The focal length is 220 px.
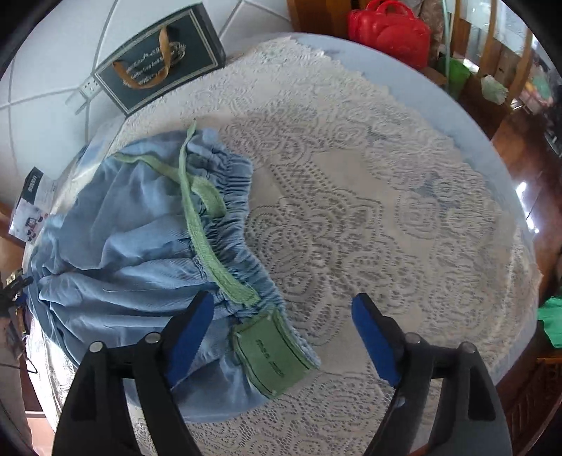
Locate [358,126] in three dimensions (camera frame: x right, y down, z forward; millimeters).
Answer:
(85, -121, 203)

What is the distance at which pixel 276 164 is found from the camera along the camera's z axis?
20.2 cm

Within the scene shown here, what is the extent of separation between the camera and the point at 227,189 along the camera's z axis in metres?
0.187

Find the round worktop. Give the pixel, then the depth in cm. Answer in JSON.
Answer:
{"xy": [351, 147], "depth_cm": 19.4}

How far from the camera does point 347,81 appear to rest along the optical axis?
237 mm

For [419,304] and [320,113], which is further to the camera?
[320,113]

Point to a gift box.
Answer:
(158, 60)

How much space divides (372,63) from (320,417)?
0.464 m

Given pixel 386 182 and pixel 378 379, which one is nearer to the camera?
pixel 378 379

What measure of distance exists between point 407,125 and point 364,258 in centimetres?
17.0

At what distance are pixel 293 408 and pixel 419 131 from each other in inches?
11.58

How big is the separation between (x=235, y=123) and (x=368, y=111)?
0.535 ft

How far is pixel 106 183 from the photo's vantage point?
24.1 centimetres

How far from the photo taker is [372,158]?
0.185 meters

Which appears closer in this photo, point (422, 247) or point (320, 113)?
point (422, 247)

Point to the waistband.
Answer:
(239, 225)

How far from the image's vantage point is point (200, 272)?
158 millimetres

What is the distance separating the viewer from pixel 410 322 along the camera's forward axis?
0.131 metres

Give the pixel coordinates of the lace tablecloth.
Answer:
(369, 218)

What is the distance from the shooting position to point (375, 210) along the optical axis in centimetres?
16.7

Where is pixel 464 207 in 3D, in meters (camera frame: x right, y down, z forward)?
(0.174, -0.029, 0.149)
